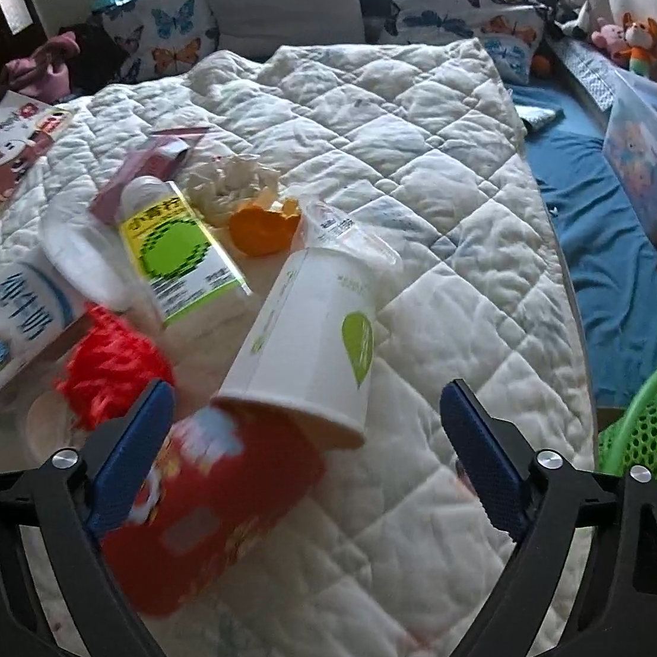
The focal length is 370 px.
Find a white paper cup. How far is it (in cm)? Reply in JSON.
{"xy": [310, 340], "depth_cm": 14.5}
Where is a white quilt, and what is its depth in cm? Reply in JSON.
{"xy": [423, 186], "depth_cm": 27.1}
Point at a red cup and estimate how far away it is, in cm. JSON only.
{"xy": [209, 518], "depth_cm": 10.9}
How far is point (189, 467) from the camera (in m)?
0.118
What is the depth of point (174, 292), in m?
0.185
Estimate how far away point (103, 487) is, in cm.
6.2
